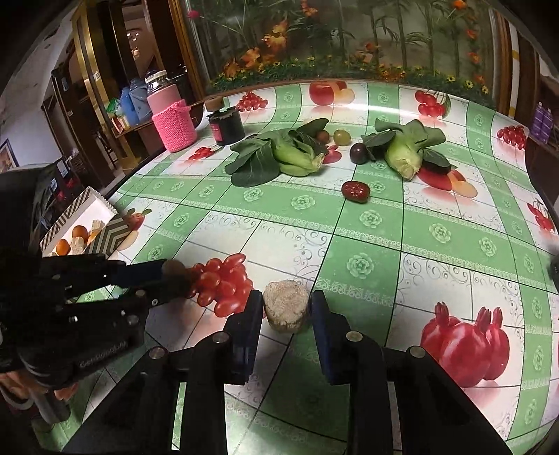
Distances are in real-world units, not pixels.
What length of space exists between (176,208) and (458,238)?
1.014 ft

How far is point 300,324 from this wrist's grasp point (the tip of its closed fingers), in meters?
0.022

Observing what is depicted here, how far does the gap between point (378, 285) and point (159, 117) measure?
456mm

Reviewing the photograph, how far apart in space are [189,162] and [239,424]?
14.48 inches

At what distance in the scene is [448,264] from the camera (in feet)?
0.445

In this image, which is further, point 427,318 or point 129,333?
point 427,318

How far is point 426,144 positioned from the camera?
0.686 feet

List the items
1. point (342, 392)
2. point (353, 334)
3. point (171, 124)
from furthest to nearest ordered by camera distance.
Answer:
point (171, 124) > point (342, 392) > point (353, 334)

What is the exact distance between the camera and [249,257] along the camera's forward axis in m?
0.173

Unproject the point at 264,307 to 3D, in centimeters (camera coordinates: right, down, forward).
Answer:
(-1.1, 3.5, 11.2)

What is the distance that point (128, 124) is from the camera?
1228 millimetres

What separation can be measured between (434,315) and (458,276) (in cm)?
4.3

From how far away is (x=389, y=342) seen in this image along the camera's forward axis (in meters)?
0.111

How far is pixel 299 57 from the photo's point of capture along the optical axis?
83.3 cm

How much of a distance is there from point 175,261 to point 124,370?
10.8 cm

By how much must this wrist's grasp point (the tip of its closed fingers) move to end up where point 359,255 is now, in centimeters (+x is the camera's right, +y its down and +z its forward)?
(5.5, -2.5, 2.7)

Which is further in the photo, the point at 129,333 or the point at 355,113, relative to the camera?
the point at 355,113

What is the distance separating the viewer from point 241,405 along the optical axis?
0.328ft

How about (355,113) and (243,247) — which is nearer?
(243,247)

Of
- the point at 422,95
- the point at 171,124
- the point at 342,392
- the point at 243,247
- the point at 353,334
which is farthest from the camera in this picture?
the point at 171,124

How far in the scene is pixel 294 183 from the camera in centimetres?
22.9

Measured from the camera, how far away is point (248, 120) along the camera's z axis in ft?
1.374

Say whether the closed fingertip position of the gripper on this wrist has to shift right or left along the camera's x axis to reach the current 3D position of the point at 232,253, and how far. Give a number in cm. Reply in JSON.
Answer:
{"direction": "left", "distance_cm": 4.6}

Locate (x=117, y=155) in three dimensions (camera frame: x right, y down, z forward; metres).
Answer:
(-1.779, -0.912, 1.637)

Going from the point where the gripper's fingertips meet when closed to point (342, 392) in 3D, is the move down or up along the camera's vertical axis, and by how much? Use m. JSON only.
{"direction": "down", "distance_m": 0.050}

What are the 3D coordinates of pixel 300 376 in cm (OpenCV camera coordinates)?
(0.9, 7.9, 10.9)

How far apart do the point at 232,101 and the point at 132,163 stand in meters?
1.898
